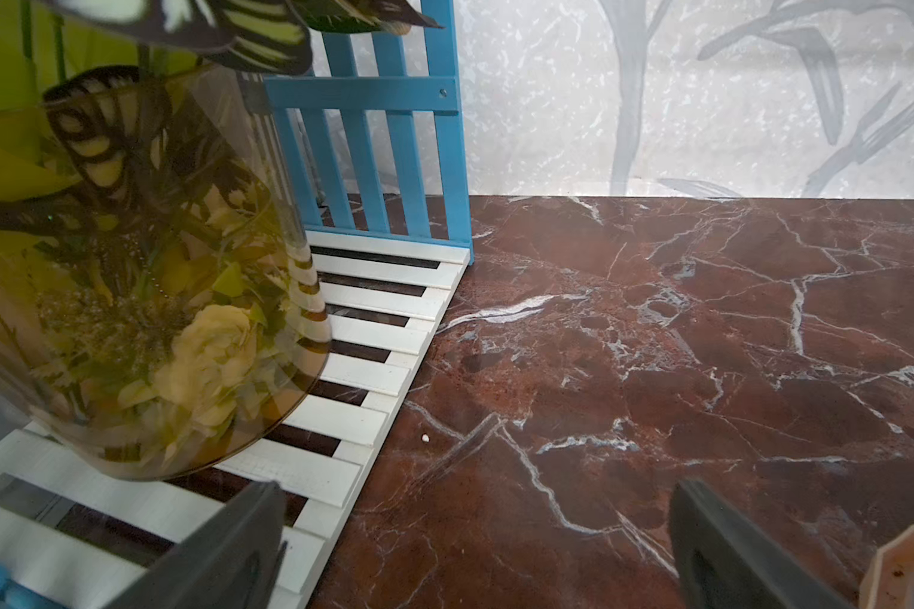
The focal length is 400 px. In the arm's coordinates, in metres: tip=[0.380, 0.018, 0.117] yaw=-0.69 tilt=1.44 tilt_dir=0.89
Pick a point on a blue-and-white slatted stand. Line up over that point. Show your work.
Blue-and-white slatted stand: pixel (78, 575)
Where the gripper would land: below the picture
Error right in the picture ≈ -0.173 m
Error up in the picture ≈ 0.022 m
Picture right, in the arm's axes = (cos(yaw), sin(yaw)) = (cos(-0.69), sin(-0.69)) = (0.771, -0.637)
Picture up, in the arm's axes = (-sin(yaw), cos(yaw)) = (0.637, 0.771)
Move = error right × picture right + error up × picture up = -0.173 × (0.771, -0.637) + 0.022 × (0.637, 0.771) = (-0.119, 0.127) m
Target = tip + move = (0.380, 0.018) + (-0.119, 0.127) = (0.261, 0.145) m
Length of the move = √((-0.119)² + 0.127²) = 0.174 m
Lined up before the move (within 0.02 m)? 0.174 ≥ 0.02, so no
